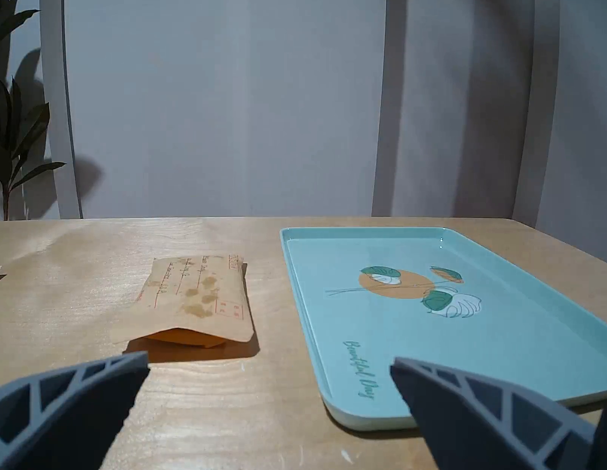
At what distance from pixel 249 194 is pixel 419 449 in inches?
60.17

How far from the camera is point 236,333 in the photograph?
0.233 metres

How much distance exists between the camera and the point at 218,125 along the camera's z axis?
61.27 inches

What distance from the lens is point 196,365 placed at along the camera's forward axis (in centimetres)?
22.6

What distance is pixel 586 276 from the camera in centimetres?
39.9

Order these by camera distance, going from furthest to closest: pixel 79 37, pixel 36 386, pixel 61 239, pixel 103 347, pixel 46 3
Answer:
pixel 79 37 → pixel 46 3 → pixel 61 239 → pixel 103 347 → pixel 36 386

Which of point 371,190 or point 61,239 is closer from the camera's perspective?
point 61,239

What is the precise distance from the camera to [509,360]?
0.241 m

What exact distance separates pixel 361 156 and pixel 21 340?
1.407 metres

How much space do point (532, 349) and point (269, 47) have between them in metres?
1.381

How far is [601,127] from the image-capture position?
1.626 meters

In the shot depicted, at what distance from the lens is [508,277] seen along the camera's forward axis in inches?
14.53

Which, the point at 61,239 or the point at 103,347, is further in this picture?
the point at 61,239

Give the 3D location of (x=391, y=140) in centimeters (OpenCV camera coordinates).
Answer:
(40.5, -43.5, 170.7)

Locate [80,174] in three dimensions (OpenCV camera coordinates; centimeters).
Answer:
(-99.6, -27.9, 153.6)

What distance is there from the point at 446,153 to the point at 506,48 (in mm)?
578

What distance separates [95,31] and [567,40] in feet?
6.699

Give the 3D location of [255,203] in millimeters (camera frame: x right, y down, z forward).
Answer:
(-193, -131, 1516)

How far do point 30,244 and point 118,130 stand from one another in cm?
125.0

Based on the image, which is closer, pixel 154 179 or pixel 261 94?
pixel 261 94

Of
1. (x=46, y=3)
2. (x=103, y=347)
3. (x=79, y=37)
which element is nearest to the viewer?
(x=103, y=347)

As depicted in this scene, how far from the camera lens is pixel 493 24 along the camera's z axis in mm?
1634

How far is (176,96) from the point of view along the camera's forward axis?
1.505 metres
